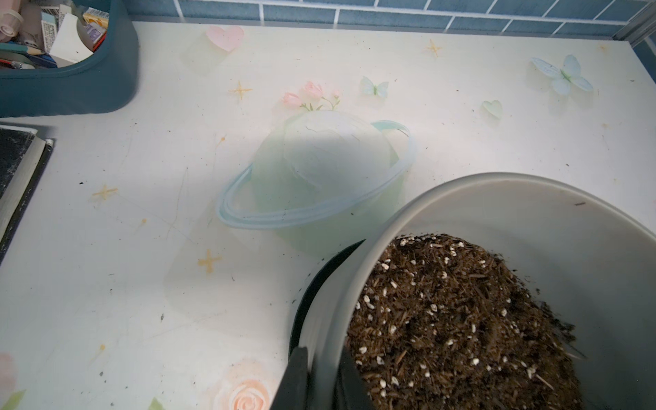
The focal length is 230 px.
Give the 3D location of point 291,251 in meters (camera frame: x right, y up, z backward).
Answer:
(-0.042, -0.050, -0.256)

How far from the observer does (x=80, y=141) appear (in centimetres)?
26.1

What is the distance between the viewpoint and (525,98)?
1.332ft

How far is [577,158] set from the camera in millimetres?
378

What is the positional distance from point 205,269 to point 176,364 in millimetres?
83

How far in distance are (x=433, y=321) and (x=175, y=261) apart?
24.4 cm

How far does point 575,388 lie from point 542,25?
59.9 centimetres

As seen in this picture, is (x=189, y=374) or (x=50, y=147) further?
(x=50, y=147)

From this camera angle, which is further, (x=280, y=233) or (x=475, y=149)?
(x=475, y=149)

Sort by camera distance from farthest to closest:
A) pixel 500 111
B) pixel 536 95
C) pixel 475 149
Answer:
pixel 536 95
pixel 500 111
pixel 475 149

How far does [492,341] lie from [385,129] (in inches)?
10.19

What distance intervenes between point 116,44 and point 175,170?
0.131m

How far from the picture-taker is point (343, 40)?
0.385 metres

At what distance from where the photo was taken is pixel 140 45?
12.55 inches

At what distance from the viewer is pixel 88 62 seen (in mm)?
228

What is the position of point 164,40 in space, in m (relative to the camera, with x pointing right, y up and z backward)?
(-0.228, 0.214, -0.329)

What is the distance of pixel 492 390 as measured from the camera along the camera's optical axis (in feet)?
0.479

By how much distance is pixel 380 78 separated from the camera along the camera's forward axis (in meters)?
0.369

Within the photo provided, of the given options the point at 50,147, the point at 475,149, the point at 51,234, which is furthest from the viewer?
the point at 475,149

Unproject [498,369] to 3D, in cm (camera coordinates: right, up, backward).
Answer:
(11.2, -10.1, -15.0)

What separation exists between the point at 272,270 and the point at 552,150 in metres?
0.450

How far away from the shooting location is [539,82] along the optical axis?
0.426m
